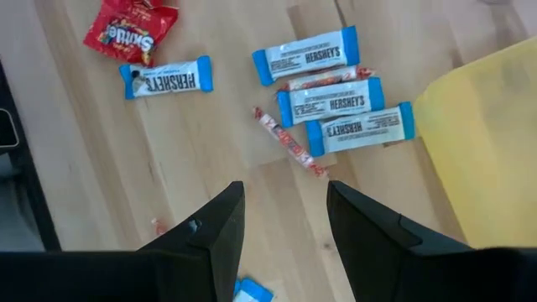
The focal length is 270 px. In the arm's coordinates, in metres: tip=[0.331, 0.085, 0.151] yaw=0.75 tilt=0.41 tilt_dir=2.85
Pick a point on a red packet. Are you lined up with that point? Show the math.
Red packet: pixel (131, 26)
Where the gripper would land: (312, 167)
Error right in the picture ≈ -0.174 m
Error up in the picture ≈ 0.136 m
Picture right, in the arm's axes = (cos(yaw), sin(yaw)) = (cos(0.75), sin(0.75)) = (0.732, 0.682)
Picture up, in the arm's axes = (-sin(yaw), cos(yaw)) = (-0.682, 0.732)
Move = error right × picture right + error up × picture up = -0.174 × (0.732, 0.682) + 0.136 × (-0.682, 0.732) = (-0.220, -0.019) m
Target = tip + move = (0.331, 0.085) + (-0.220, -0.019) = (0.111, 0.066) m
Length of the move = √((-0.220)² + (-0.019)²) = 0.221 m
Lined up (within 0.02 m)? 0.221 ≥ 0.02, so no
